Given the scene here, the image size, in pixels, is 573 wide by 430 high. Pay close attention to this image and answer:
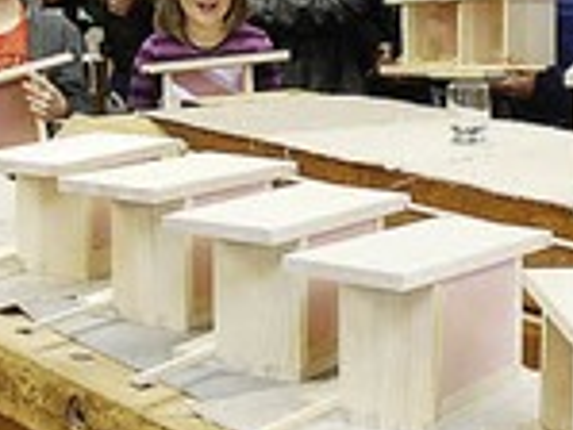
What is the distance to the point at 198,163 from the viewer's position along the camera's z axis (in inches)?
99.1

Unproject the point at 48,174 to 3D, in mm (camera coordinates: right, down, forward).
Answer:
(-264, -45, 2528)

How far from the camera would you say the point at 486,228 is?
216 centimetres

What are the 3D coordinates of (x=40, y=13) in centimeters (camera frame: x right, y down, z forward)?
(-53, -44, 492)

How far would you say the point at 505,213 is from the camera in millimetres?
2742

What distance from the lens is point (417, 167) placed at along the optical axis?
9.70 ft

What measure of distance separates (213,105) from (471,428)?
1.71 m

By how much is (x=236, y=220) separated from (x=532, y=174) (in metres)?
0.79

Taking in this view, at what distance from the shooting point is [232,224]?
2.16 meters

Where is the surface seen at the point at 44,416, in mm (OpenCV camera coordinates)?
(-239, 199, 2267)

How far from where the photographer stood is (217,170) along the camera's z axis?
8.06 feet

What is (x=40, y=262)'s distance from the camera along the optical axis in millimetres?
2624

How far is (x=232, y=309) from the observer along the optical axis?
2.21m

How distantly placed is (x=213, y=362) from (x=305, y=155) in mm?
927

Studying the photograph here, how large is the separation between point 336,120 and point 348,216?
1.20 m

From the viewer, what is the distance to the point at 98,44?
6.04m

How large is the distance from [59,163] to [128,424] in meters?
0.50
